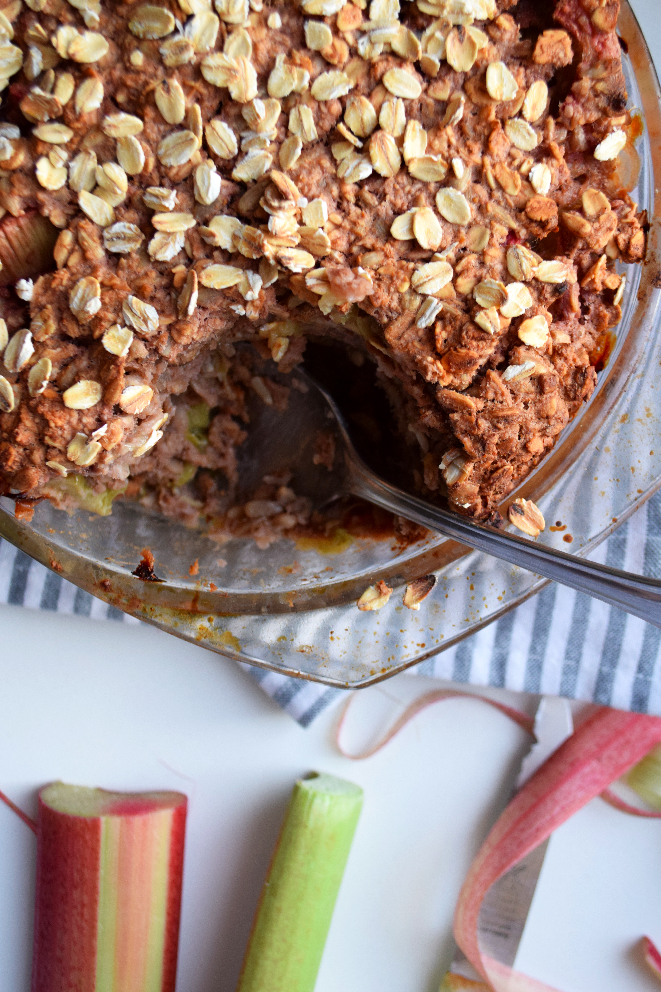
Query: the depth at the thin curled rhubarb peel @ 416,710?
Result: 29.6 cm
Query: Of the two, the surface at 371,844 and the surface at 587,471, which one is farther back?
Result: the surface at 371,844
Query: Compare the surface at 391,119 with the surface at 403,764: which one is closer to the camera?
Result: the surface at 391,119
